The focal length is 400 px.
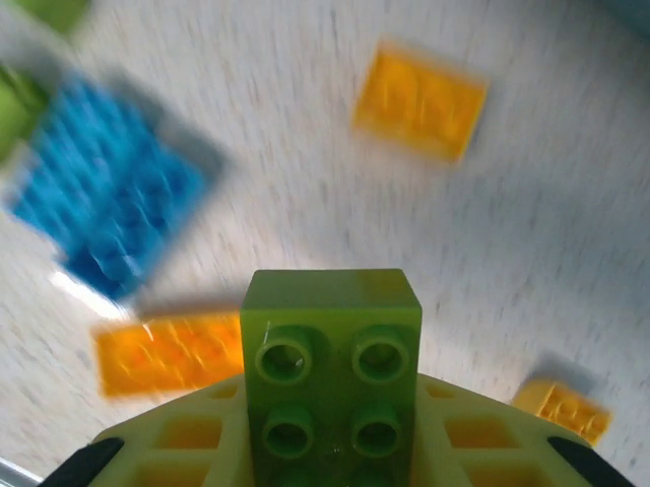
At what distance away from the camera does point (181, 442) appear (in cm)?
6.5

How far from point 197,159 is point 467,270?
0.134 meters

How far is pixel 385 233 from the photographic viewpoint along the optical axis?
0.183 metres

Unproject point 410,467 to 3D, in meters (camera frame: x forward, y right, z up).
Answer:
(0.055, 0.012, -0.031)

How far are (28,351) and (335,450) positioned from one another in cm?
18.0

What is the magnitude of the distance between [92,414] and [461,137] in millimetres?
208

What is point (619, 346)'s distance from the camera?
0.623ft

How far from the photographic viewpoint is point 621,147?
0.182 meters

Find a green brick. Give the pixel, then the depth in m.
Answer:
[332,355], 0.068 m

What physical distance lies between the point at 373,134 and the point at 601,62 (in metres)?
0.109

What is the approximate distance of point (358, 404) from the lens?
0.070 meters

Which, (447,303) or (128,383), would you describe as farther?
(447,303)

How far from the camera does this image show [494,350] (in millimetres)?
189

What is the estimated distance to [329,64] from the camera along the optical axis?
0.176m

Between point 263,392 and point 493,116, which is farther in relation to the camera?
point 493,116

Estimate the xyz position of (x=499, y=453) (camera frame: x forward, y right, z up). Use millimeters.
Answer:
(58, 25, -30)

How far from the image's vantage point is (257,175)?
0.180 meters

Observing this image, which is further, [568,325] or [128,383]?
[568,325]
